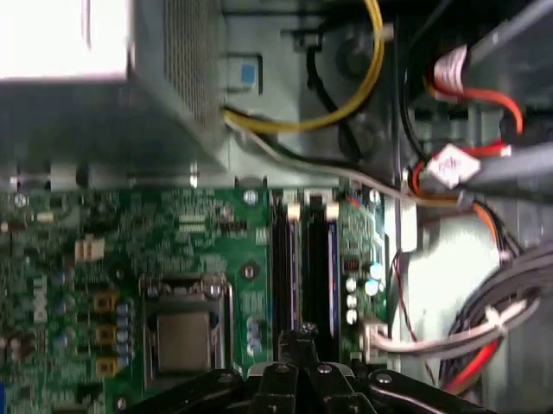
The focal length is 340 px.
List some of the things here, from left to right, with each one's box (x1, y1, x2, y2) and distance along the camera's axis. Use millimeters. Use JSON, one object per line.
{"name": "green motherboard", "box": [0, 189, 272, 414], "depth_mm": 192}
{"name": "yellow cable", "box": [224, 0, 385, 134], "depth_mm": 154}
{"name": "green motherboard", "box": [339, 197, 387, 364], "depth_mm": 200}
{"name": "red cable", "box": [391, 252, 436, 386], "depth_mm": 209}
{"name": "red cable", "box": [433, 78, 524, 135], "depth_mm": 134}
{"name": "red cable", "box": [442, 340, 499, 394], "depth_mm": 151}
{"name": "yellow cable", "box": [448, 371, 481, 396], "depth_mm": 151}
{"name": "red cable", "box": [461, 140, 507, 157], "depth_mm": 139}

